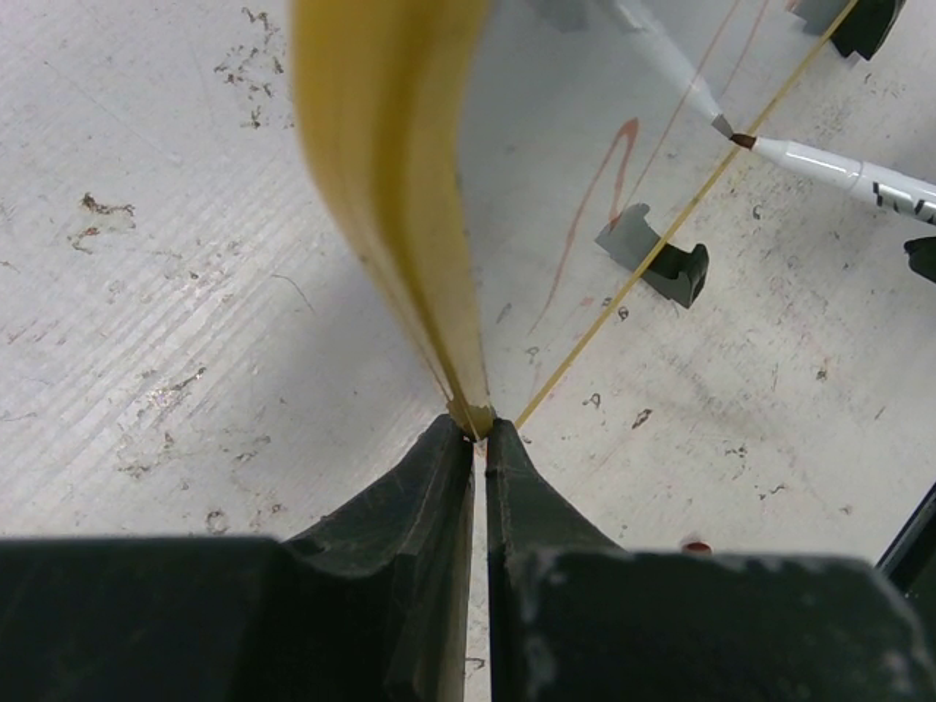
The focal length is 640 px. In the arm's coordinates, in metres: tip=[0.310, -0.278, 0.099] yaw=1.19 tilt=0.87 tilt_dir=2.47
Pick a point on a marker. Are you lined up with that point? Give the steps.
Marker: at (930, 204)
Going straight down, the gripper lands at: (410, 390)
Error right in the image ~ 0.124 m
Error up in the image ~ 0.059 m
Image right, in the arm's axes = (cos(yaw), sin(yaw)) = (cos(1.19), sin(1.19)) = (0.372, 0.928)
Image up, in the arm's axes = (-sin(yaw), cos(yaw)) = (-0.928, 0.372)
Move = error right * image right + error up * image up = 0.124 * (0.372, 0.928) + 0.059 * (-0.928, 0.372) = (-0.009, 0.137) m
New position = tip + move = (0.310, -0.278) + (-0.009, 0.137) = (0.301, -0.141) m
Distance to move = sqrt((-0.009)**2 + 0.137**2) = 0.137 m
Lined up (within 0.02 m)? 0.137 >= 0.02, so no
